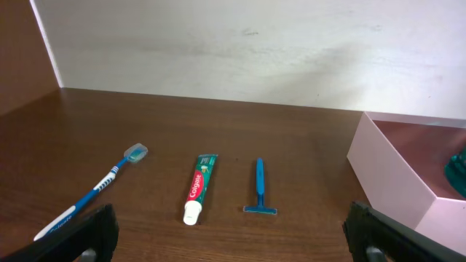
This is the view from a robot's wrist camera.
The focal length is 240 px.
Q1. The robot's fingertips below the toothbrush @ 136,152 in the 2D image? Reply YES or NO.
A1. YES

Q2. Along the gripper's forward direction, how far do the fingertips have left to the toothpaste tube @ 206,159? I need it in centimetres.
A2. 25.0 centimetres

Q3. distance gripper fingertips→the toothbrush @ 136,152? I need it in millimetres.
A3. 336 millimetres

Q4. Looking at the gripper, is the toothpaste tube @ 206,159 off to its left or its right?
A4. Left

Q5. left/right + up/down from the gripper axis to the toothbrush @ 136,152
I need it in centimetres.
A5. Left by 16.1 centimetres, then down by 13.1 centimetres

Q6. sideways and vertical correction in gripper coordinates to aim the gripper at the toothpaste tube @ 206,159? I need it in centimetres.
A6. Left by 4.4 centimetres, then down by 13.5 centimetres

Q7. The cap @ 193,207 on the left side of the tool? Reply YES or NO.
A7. YES

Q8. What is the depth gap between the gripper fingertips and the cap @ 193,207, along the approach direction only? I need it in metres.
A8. 0.145 metres

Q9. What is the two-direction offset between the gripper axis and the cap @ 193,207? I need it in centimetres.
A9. Left by 4.9 centimetres, then down by 13.7 centimetres

